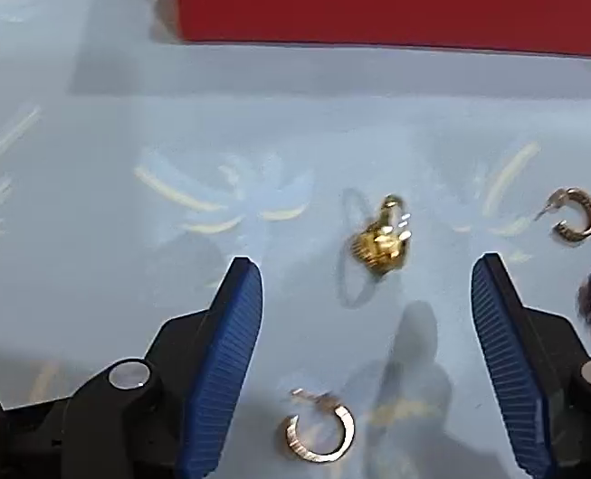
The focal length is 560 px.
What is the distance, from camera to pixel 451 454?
0.138 m

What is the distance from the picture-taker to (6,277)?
14.4cm

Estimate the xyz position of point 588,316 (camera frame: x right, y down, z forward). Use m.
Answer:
(0.088, 0.027, 0.153)

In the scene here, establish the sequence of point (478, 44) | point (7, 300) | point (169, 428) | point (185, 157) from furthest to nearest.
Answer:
point (478, 44) > point (185, 157) > point (7, 300) > point (169, 428)

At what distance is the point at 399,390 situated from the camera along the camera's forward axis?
0.144 m

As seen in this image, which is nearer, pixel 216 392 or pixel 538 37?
pixel 216 392

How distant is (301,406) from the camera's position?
5.53 inches

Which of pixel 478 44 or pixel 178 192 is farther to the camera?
pixel 478 44

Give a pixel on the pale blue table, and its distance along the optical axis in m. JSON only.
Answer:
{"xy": [2, 97], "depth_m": 0.164}

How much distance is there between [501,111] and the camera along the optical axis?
0.179m

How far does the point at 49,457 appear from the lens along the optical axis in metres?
0.076

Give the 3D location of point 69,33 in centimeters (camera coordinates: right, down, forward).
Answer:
(-8.2, -6.8, 17.6)

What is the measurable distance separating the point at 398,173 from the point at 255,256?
0.051 metres

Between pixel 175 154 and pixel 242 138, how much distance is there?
0.069ft

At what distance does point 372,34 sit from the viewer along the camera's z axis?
0.584 ft

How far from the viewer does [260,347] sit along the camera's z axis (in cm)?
14.5

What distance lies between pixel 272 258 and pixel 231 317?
0.052 metres

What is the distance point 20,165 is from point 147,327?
0.211 ft

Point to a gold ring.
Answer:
(382,246)
